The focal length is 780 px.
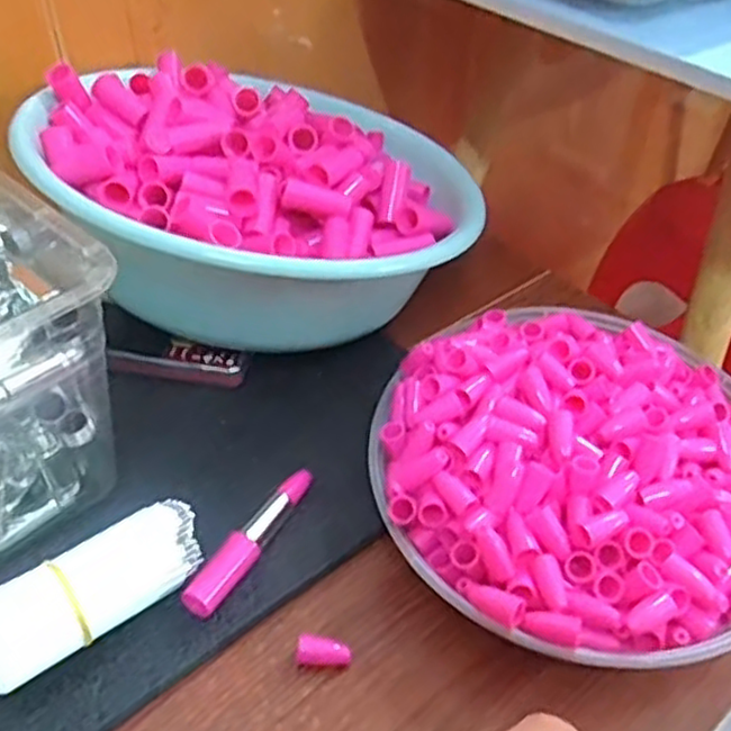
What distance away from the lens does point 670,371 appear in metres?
0.446

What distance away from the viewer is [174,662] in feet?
1.220

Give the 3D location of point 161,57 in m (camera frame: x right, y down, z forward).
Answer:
(-0.155, -0.234, 0.597)

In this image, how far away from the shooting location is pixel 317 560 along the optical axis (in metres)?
0.415

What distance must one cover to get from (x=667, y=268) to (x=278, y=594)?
591mm

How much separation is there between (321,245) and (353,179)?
0.162 feet

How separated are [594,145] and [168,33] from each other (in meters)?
1.047

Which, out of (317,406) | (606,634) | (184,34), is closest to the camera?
(606,634)

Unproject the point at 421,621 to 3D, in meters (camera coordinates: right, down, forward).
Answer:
(0.028, 0.131, 0.396)

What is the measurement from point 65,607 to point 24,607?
0.058 ft

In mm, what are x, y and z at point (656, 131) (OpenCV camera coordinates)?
(466, -376, 1249)

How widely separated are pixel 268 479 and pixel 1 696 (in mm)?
170

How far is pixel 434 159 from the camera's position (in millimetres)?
591

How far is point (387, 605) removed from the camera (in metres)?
0.400

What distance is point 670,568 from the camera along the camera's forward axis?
1.198ft

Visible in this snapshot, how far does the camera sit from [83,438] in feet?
1.305

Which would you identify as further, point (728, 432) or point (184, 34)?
point (184, 34)

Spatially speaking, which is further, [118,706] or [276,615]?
[276,615]

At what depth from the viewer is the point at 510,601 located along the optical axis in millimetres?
354

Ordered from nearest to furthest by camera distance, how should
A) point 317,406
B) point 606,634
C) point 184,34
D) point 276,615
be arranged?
1. point 606,634
2. point 276,615
3. point 317,406
4. point 184,34

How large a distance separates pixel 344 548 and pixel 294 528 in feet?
0.099

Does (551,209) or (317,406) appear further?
(551,209)

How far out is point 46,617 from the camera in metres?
0.353
